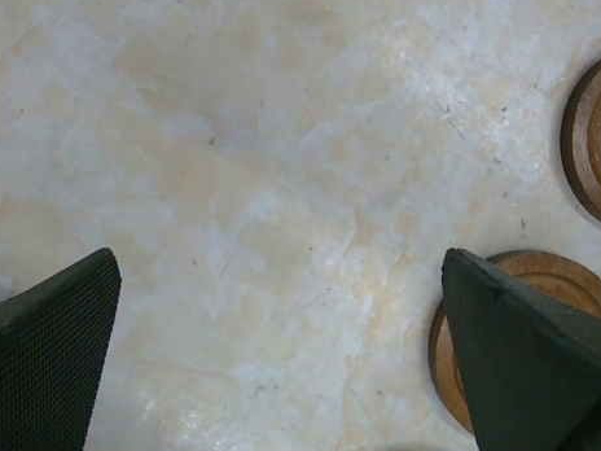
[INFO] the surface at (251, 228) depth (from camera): 29.6 cm
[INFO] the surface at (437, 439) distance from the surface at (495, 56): 21.4 cm
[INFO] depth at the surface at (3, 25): 27.0 cm
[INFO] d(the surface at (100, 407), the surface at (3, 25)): 20.3 cm
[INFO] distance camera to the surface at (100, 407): 29.6 cm
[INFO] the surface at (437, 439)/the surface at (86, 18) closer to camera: the surface at (86, 18)
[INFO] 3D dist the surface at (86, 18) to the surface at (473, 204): 22.7 cm
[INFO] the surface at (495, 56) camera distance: 30.3 cm
